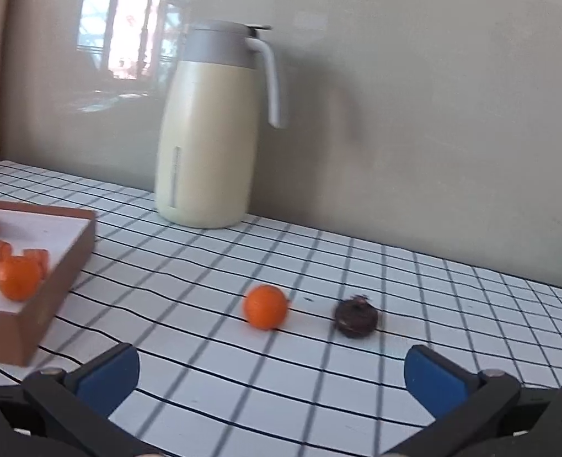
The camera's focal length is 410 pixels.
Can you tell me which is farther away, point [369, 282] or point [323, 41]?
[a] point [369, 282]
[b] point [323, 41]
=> b
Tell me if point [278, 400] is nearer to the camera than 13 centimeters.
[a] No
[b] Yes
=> a
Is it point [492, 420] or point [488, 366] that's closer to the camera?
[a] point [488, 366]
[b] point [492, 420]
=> b
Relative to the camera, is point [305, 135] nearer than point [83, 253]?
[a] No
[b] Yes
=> a
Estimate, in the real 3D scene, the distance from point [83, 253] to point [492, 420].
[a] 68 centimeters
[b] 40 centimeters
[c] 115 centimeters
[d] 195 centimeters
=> b
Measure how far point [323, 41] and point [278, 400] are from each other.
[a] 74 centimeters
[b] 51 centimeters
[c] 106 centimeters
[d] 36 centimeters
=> b
